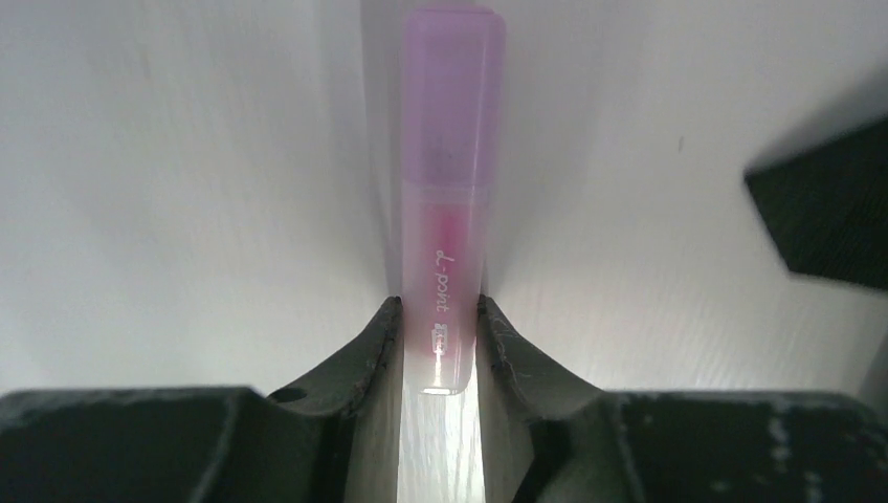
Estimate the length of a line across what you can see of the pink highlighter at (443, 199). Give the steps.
True span ≈ 2.3 cm
Endpoints: (402, 196), (488, 203)
Apparent span = √((488 - 402)² + (203 - 196)²) = 86 px
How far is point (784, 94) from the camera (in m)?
0.112
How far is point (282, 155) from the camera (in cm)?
13.1
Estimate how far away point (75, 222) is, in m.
0.148
